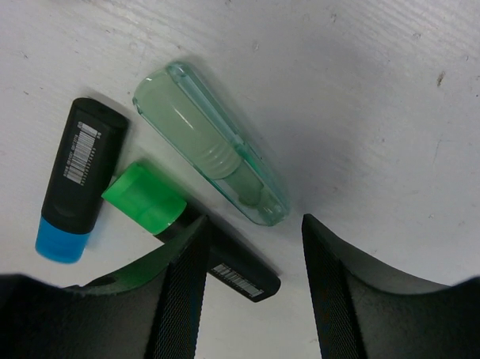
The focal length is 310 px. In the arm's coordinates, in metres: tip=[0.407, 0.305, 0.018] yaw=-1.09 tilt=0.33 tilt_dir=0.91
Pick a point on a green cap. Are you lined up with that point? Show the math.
Green cap: pixel (138, 193)
Going straight down, the gripper lands at: (256, 211)
Gap right in the picture ~ -0.054 m
Gap up in the picture ~ 0.010 m
Picture right, in the arm's axes = (cos(yaw), sin(yaw)) = (cos(-1.09), sin(-1.09)) = (0.462, -0.887)
Picture up, in the arm's axes = (-sin(yaw), cos(yaw)) = (0.887, 0.462)
Move = gap right * picture right + gap up * picture up = -0.054 * (0.462, -0.887) + 0.010 * (0.887, 0.462) = (-0.016, 0.053) m
New position = tip + move = (0.407, 0.305) + (-0.016, 0.053) = (0.391, 0.358) m
Distance to move = sqrt((-0.016)**2 + 0.053**2) = 0.055 m
Lined up (within 0.02 m)? 0.055 >= 0.02, so no
